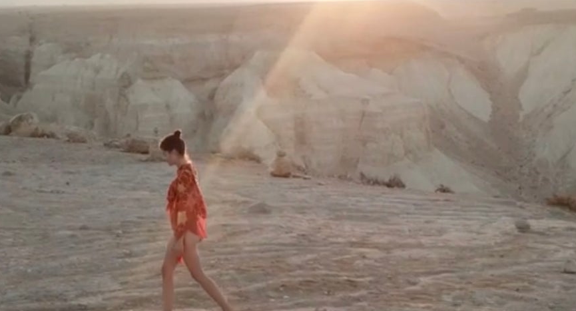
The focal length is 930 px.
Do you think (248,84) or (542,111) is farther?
(542,111)

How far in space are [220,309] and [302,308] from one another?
27.4 inches

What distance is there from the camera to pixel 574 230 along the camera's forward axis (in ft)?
36.7

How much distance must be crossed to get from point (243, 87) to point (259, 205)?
25.5 m

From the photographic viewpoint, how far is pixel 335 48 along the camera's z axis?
4509cm

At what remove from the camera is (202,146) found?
3634cm

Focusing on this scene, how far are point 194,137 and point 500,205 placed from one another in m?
24.8

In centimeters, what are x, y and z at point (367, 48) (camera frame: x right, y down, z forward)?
(394, -528, 4608)

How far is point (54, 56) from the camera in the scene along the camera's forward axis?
4534 cm

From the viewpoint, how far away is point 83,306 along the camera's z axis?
755cm

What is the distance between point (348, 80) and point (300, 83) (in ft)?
8.42

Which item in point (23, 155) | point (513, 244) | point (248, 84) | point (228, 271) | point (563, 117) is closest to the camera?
point (228, 271)

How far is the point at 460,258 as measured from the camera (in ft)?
31.6

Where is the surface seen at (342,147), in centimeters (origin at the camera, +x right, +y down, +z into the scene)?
(206, -29, 3505)

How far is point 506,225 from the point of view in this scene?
1135 cm

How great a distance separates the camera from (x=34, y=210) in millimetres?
11356

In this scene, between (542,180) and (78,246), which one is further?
(542,180)

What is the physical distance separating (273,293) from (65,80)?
109 feet

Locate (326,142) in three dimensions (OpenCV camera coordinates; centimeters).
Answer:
(144, -46, 3468)

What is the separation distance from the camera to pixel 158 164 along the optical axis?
1517 centimetres

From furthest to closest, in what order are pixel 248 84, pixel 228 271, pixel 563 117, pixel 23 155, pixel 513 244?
1. pixel 563 117
2. pixel 248 84
3. pixel 23 155
4. pixel 513 244
5. pixel 228 271

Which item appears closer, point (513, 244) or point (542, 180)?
point (513, 244)

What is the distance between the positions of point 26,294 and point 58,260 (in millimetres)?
1131
